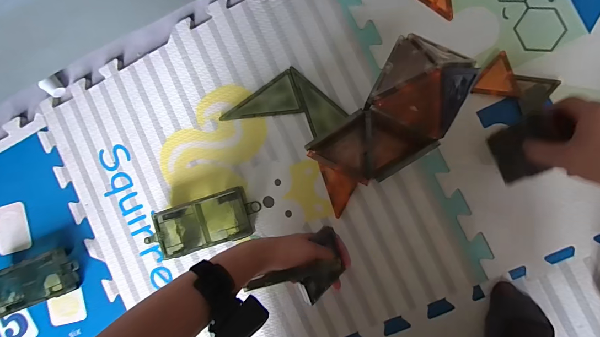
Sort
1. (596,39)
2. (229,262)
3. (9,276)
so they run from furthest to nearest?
(9,276) > (596,39) > (229,262)

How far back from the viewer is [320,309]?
0.495 metres

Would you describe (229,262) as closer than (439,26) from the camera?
Yes

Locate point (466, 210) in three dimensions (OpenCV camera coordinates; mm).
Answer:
(247, 62, 464)

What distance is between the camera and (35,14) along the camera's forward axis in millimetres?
579

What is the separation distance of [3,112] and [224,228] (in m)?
0.456

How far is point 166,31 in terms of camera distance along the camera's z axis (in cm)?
54.3

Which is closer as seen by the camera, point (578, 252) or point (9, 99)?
point (578, 252)

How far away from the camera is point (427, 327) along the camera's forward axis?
0.471 m

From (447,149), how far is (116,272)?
581 mm

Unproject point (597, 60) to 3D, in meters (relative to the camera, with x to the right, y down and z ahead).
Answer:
(0.421, -0.153, 0.444)

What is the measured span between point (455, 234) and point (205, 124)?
1.411 feet

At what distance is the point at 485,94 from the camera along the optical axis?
458mm

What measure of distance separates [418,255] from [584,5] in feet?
1.398

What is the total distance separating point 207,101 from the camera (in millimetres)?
525

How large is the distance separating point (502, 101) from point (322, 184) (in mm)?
291

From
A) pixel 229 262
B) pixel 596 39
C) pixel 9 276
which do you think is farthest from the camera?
pixel 9 276

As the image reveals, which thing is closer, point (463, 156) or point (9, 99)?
point (463, 156)

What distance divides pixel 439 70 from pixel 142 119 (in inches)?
18.60

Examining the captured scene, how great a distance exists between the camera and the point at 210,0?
20.81 inches

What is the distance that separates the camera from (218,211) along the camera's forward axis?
19.26 inches

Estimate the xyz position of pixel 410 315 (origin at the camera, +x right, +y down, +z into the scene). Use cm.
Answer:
(16.6, 22.2, 47.4)

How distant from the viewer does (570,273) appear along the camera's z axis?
444 millimetres
